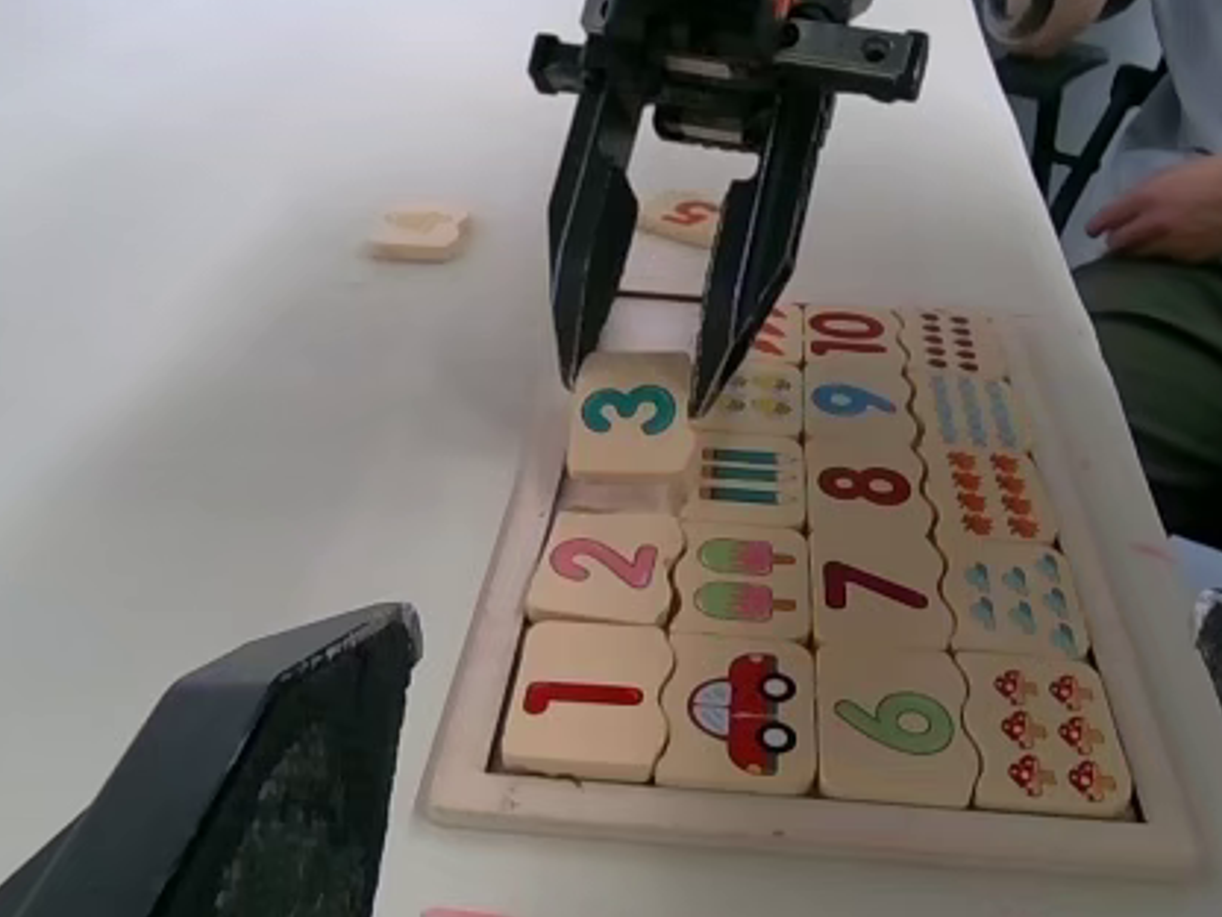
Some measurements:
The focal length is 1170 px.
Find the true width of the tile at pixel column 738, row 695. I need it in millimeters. ~27 mm
